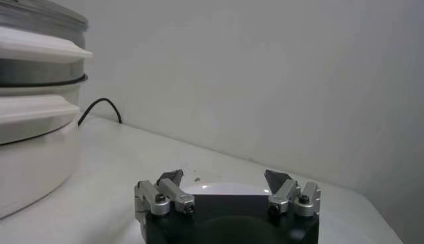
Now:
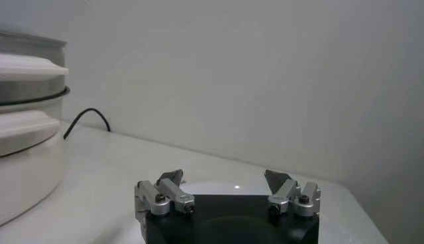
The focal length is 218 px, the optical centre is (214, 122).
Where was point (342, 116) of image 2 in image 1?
[364, 121]
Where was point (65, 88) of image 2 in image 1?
[84, 75]
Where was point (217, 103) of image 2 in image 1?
[233, 100]
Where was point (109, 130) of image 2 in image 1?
[120, 122]
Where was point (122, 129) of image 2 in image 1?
[134, 121]
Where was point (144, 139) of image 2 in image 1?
[155, 133]
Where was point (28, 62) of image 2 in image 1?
[52, 42]
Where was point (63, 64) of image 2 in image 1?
[84, 48]
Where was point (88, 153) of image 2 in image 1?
[100, 144]
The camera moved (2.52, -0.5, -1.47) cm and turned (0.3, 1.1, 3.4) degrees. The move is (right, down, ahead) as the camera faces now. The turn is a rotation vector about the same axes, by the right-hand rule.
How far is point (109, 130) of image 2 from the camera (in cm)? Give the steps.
Same point in image 1: (120, 122)
Lens distortion: small
With the camera's turn undone = (120, 122) rotated by (-0.3, -1.1, -3.4) degrees = (115, 129)
Parallax in x = 115 - 109 = 6 px, too small to triangulate
Depth: about 60.6 cm
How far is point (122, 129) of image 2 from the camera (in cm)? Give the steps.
Same point in image 1: (134, 121)
Lens distortion: small
With the camera's turn undone = (134, 121) rotated by (-0.3, -1.1, -3.4) degrees = (129, 127)
Parallax in x = 129 - 122 = 7 px, too small to triangulate
Depth: about 59.8 cm
